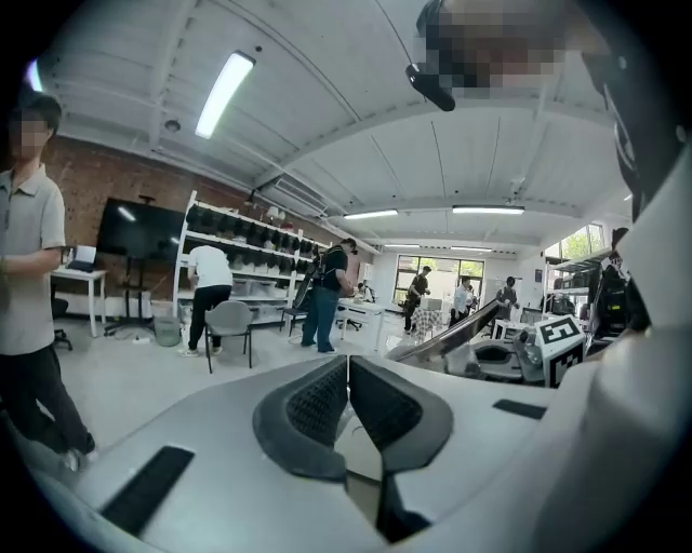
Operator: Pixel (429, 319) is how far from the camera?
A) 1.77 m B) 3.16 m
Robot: B) 3.16 m
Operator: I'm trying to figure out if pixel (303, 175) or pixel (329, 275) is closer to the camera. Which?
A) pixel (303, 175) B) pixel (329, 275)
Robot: B) pixel (329, 275)
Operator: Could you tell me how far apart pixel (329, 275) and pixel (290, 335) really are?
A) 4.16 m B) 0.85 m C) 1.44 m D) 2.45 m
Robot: C) 1.44 m
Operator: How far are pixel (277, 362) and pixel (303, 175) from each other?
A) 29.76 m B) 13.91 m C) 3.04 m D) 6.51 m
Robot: C) 3.04 m
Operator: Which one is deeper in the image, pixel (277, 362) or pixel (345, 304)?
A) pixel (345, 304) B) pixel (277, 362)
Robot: A) pixel (345, 304)
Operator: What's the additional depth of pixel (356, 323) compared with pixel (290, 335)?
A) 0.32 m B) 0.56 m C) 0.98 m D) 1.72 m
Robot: C) 0.98 m
